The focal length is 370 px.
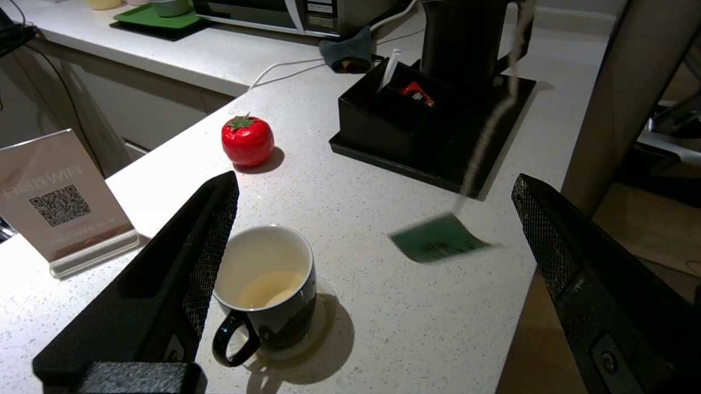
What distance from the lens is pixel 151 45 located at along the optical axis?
96.0 centimetres

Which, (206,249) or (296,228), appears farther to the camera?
(296,228)

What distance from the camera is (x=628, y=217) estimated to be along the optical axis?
4.792 ft

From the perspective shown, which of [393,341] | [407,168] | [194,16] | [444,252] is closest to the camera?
[393,341]

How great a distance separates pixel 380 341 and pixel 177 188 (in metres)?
0.37

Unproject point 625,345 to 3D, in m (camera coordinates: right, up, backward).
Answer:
(0.054, -0.029, -0.074)

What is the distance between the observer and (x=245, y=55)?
2.884 feet

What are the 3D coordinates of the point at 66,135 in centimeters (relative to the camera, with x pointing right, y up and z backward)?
(-29.8, 6.4, -38.6)

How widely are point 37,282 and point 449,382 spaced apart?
472 millimetres

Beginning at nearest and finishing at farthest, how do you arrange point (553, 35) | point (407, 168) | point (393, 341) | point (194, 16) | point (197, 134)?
point (393, 341) → point (407, 168) → point (197, 134) → point (553, 35) → point (194, 16)

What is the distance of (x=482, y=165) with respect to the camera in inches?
20.73

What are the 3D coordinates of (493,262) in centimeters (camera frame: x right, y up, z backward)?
(15.9, -7.2, -41.8)

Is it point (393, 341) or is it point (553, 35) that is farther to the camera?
point (553, 35)

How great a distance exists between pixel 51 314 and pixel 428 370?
404 mm

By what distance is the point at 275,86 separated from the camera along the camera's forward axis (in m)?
0.76

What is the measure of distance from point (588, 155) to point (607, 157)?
0.05 meters

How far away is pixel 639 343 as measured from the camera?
2.77 inches

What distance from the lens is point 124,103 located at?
1142mm

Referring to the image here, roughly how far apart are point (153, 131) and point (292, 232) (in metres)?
1.01

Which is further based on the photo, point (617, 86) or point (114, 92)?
point (114, 92)

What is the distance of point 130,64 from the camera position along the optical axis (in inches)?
37.93

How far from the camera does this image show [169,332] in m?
0.08

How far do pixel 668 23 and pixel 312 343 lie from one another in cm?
97.6
